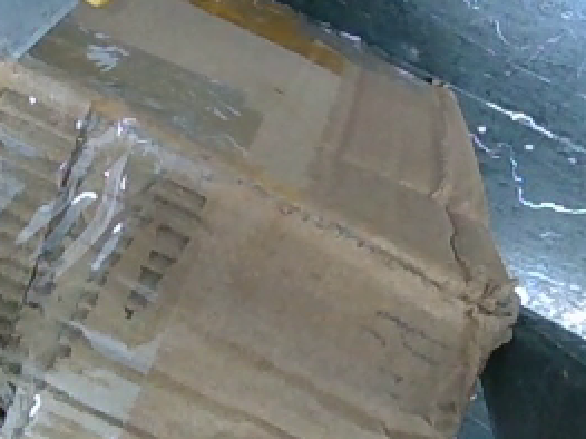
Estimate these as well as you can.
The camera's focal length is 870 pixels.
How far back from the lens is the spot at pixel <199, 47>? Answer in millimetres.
Its depth is about 184 mm.
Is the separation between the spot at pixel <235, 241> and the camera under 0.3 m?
Yes
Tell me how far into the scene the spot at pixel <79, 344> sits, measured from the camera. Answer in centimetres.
Close to 14.0 cm.
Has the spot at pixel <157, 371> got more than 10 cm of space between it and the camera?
Yes
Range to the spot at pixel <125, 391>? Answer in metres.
I'd say 0.142 m.
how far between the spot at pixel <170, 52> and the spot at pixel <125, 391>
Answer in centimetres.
Roughly 6.8 cm in a straight line.
